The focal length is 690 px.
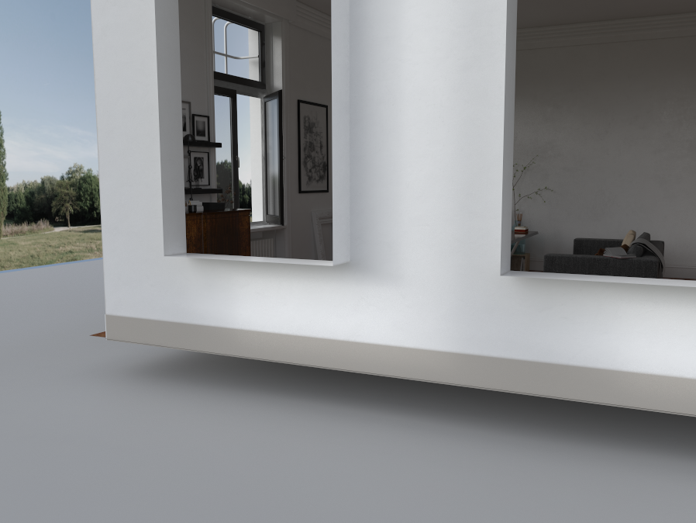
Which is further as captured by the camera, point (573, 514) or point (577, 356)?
point (577, 356)

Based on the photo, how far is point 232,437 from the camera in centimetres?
520

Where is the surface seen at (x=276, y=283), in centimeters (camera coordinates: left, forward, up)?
(60, 581, -19)

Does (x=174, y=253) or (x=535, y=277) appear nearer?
(x=535, y=277)

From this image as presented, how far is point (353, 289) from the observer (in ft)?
18.0

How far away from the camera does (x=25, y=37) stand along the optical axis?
961 cm

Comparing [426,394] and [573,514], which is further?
[426,394]

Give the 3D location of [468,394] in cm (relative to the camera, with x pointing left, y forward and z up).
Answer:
(-109, 620, -120)

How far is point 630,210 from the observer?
1089 centimetres

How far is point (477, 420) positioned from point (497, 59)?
110 inches

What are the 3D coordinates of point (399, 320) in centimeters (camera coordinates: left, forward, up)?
(-40, 534, -46)

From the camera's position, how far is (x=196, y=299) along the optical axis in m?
6.20

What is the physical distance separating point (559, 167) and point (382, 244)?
22.7ft

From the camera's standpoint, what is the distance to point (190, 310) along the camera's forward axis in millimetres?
6245

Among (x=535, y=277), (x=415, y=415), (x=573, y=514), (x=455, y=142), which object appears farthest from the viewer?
(x=415, y=415)

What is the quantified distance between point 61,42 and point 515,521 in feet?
30.8

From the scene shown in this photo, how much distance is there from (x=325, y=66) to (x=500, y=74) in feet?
19.9

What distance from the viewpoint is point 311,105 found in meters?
10.1

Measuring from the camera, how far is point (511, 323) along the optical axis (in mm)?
4958

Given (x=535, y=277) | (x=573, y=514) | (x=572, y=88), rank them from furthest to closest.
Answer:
(x=572, y=88), (x=535, y=277), (x=573, y=514)

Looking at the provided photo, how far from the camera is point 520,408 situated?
229 inches

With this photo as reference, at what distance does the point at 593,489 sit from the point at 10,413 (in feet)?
15.1

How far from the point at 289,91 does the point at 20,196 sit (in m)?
4.04
